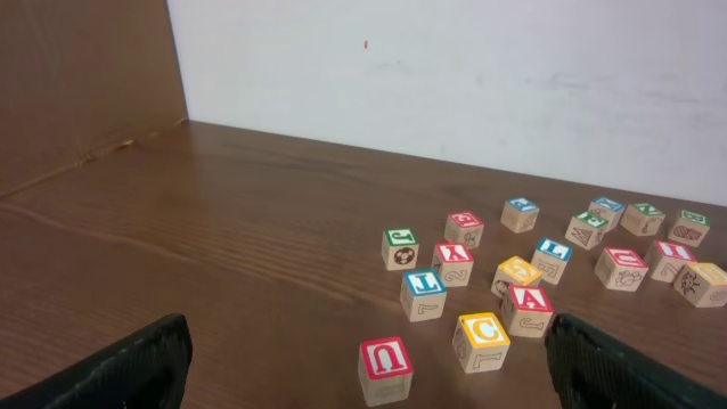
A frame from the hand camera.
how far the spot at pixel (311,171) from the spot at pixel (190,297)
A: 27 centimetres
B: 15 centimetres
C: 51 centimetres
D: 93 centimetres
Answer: A
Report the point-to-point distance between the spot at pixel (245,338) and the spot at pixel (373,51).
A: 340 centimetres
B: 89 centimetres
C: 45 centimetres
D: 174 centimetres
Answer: C
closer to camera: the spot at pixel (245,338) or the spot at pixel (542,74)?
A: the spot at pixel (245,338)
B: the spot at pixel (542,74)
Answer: A
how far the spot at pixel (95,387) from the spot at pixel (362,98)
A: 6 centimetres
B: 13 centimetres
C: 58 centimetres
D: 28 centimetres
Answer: C
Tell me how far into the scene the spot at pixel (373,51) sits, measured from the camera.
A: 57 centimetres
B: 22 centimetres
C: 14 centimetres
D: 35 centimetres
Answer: A
